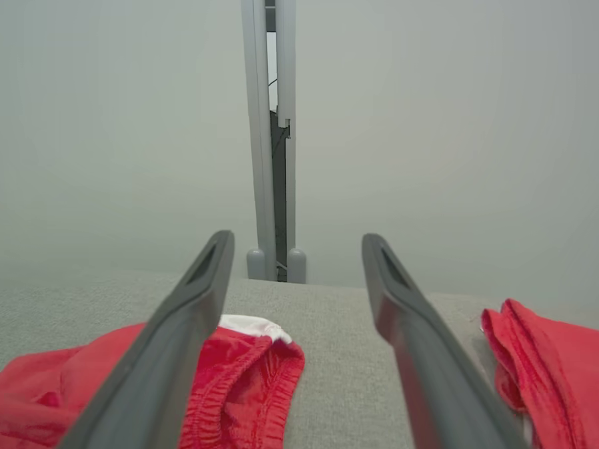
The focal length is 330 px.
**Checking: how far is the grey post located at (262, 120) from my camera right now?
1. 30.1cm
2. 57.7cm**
2.

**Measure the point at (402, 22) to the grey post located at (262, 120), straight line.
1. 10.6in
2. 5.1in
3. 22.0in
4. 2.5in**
1.

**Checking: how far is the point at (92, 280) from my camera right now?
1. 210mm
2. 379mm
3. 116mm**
2.

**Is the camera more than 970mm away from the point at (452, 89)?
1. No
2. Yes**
1.

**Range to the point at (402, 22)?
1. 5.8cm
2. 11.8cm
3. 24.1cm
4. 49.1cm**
4.

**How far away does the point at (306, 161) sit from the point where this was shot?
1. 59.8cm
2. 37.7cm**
1.

